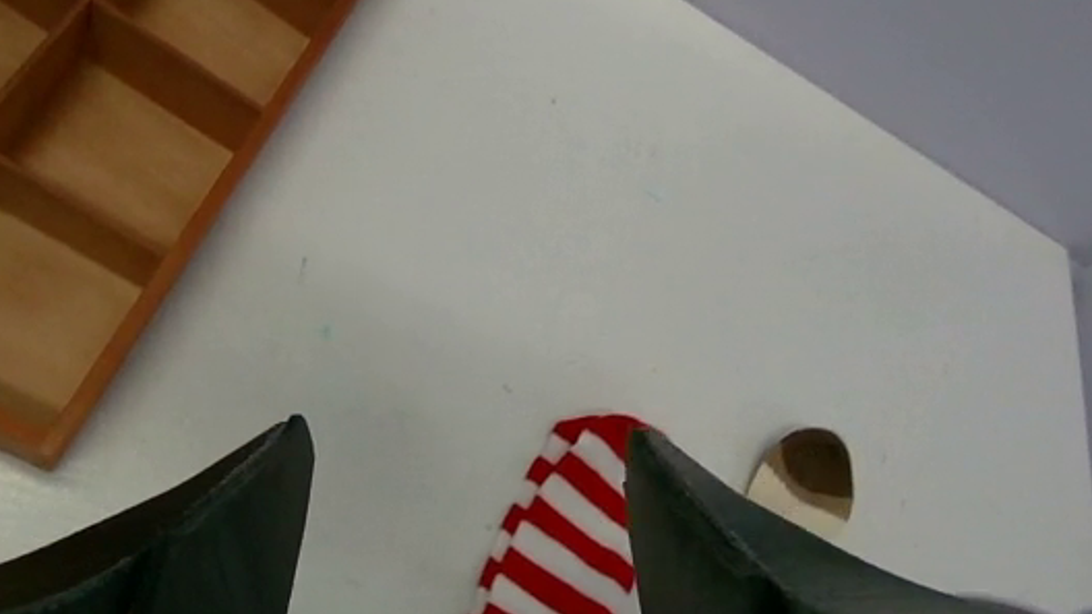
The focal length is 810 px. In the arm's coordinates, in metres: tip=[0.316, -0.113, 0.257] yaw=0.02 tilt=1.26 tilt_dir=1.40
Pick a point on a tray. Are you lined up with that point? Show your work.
Tray: pixel (79, 42)
Going straight down, the gripper lands at: (191, 538)
Error right in the image ≈ -0.080 m
Error up in the image ≈ 0.206 m
Image right, in the arm's axes = (cos(yaw), sin(yaw)) = (cos(0.02), sin(0.02)) = (1.000, 0.020)
Image up, in the arm's axes = (-sin(yaw), cos(yaw)) = (-0.020, 1.000)
Move = error right × image right + error up × image up = -0.080 × (1.000, 0.020) + 0.206 × (-0.020, 1.000) = (-0.084, 0.204) m
Goal = tip + move = (0.316, -0.113) + (-0.084, 0.204) = (0.232, 0.091) m
Distance to move = √((-0.084)² + 0.204²) = 0.221 m
Lined up (within 0.02 m)? 0.221 ≥ 0.02, so no
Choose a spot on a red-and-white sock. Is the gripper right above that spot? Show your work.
Red-and-white sock: pixel (557, 577)
Going straight down, the gripper lands at: (191, 538)
Error right in the image ≈ 0.186 m
Error up in the image ≈ -0.010 m
Image right, in the arm's axes = (cos(yaw), sin(yaw)) = (cos(0.02), sin(0.02)) = (1.000, 0.020)
Image up, in the arm's axes = (-sin(yaw), cos(yaw)) = (-0.020, 1.000)
Move = error right × image right + error up × image up = 0.186 × (1.000, 0.020) + (-0.010) × (-0.020, 1.000) = (0.186, -0.006) m
Goal = tip + move = (0.316, -0.113) + (0.186, -0.006) = (0.502, -0.119) m
Distance to move = √(0.186² + (-0.006)²) = 0.186 m
Lined up (within 0.02 m)? 0.186 ≥ 0.02, so no
